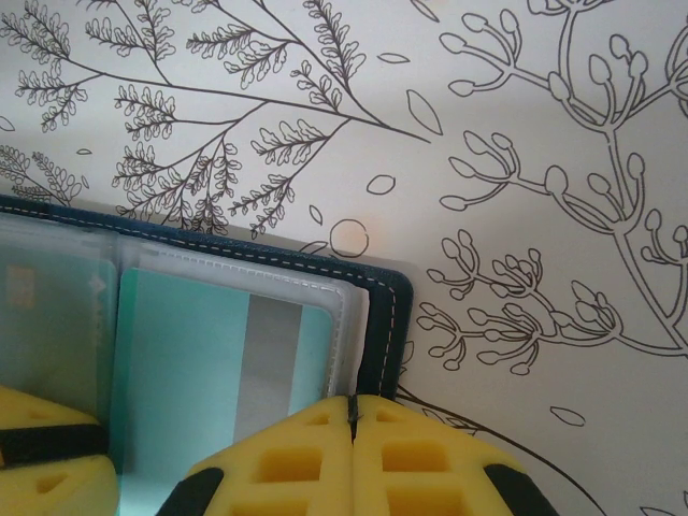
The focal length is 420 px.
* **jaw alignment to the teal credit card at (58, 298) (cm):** 7.5 to the left and 1.7 up
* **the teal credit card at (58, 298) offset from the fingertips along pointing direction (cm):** 2.3
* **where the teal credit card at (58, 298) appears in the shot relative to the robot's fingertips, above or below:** above
